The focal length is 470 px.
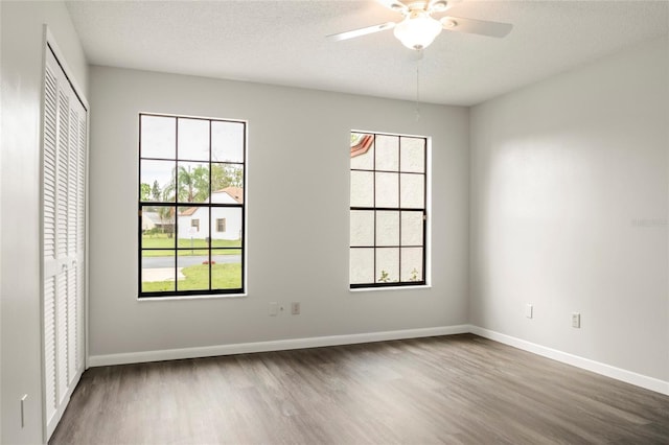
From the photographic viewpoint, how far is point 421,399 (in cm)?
328

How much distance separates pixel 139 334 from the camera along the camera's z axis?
4168 millimetres

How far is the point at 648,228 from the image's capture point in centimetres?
354

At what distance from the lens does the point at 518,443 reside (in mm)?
2621

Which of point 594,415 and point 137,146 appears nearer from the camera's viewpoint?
point 594,415

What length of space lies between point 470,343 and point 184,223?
3.13 meters

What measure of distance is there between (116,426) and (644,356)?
3.70 meters

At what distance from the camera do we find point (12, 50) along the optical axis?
1.88 m

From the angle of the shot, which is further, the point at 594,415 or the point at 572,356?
the point at 572,356

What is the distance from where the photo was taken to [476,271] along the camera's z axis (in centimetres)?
537

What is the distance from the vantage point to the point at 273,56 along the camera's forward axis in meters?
3.88

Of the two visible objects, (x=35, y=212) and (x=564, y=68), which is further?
(x=564, y=68)

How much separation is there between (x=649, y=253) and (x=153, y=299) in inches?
159

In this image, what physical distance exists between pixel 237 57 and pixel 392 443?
10.1ft

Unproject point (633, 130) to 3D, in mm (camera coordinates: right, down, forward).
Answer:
(2311, -714, 3654)

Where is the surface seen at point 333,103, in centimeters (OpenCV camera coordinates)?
(-1, -122, 488)

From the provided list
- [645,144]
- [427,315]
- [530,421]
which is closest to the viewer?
[530,421]

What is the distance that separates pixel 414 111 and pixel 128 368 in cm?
380

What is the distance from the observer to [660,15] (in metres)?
3.09

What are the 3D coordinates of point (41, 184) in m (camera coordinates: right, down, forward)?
(-1.47, -0.19, 2.38)

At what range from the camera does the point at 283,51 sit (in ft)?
12.3

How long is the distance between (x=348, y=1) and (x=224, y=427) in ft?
8.79

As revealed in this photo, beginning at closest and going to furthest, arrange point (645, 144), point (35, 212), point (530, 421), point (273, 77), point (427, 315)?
point (35, 212), point (530, 421), point (645, 144), point (273, 77), point (427, 315)
